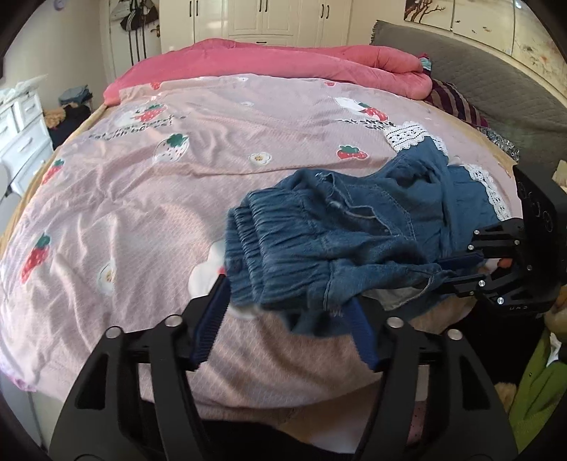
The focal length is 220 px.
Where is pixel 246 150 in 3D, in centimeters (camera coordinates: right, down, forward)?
(-5.6, -11.7, 31.8)

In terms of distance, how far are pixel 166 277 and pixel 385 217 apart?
21.0 centimetres

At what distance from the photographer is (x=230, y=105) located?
1.447 ft

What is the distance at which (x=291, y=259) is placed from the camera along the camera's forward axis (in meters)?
0.127

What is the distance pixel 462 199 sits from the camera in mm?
266

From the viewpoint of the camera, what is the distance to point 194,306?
0.272ft

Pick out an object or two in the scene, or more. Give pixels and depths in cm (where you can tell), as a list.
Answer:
- pink strawberry-print bed [149,199]: 22.5 cm
- rumpled pink quilt [284,59]: 61.8 cm
- heaped pants [340,231]: 14.9 cm
- pale pink strawberry-print sheet [213,117]: 37.8 cm
- striped pillow [454,103]

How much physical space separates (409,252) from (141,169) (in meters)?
0.336

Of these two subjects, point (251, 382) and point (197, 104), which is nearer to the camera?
point (251, 382)

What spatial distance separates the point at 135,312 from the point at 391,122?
0.614 m

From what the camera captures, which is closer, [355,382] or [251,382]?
[251,382]

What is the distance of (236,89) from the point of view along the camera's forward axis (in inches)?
20.47

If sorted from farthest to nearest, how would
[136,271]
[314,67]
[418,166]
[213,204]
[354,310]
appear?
[314,67] → [418,166] → [213,204] → [136,271] → [354,310]

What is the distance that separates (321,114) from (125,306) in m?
0.487

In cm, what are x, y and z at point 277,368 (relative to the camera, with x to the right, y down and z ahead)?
(-0.4, 10.7, 14.0)

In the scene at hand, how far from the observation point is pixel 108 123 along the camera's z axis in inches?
15.68

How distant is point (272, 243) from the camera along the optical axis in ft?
0.446

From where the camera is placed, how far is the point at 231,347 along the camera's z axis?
0.142 metres
